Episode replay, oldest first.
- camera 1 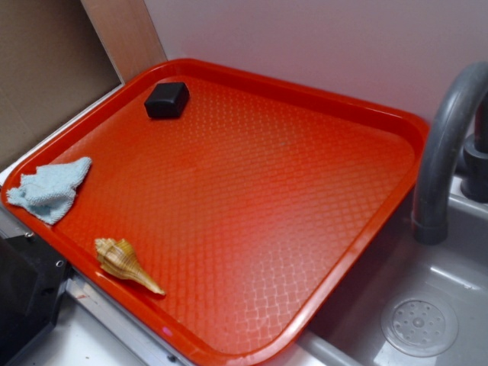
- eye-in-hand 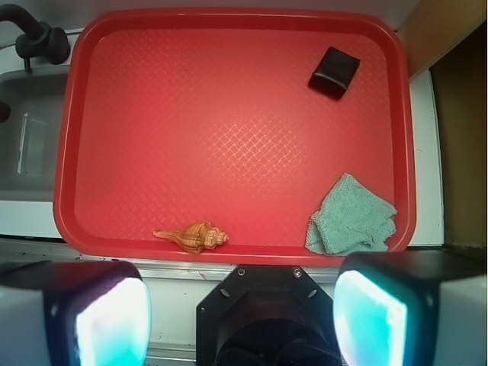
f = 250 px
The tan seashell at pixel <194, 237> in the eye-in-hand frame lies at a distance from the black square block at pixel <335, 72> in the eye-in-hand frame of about 0.25 m.
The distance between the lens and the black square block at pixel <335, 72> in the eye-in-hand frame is 0.29 m.
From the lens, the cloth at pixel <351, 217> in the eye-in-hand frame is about 0.28 m away.
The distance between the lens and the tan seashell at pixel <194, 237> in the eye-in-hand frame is 0.27 m.
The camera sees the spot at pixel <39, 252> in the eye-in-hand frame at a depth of 0.31 m.
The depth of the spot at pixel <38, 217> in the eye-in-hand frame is 0.31 m.
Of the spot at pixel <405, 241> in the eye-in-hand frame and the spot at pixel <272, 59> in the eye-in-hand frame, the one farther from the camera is the spot at pixel <272, 59> in the eye-in-hand frame.
